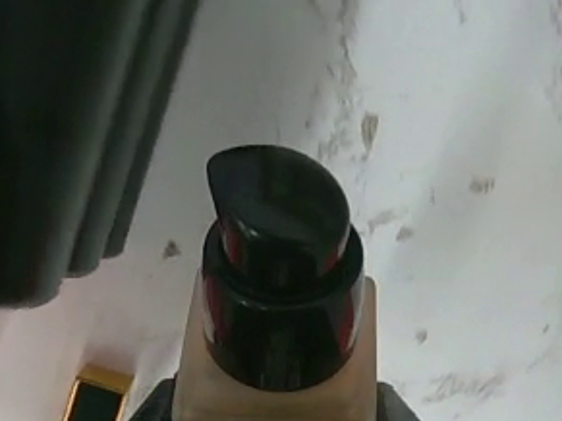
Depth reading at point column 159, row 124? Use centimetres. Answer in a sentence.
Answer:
The distance between the lens and point column 159, row 124 is 31.1 cm.
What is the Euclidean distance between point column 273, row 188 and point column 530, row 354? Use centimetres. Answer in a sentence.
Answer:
The vector from point column 273, row 188 to point column 530, row 354 has a length of 28.1 cm.
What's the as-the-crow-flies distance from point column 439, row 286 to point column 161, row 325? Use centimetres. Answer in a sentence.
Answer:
From point column 439, row 286 to point column 161, row 325 it is 12.6 cm.
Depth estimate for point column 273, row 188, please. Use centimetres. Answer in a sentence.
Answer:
From the viewpoint of this photo, point column 273, row 188 is 9.7 cm away.
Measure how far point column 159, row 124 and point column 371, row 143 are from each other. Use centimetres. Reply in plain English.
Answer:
Straight-line distance, point column 159, row 124 to point column 371, row 143: 9.2 cm.
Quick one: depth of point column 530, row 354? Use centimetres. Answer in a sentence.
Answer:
The estimated depth of point column 530, row 354 from the camera is 34.3 cm.
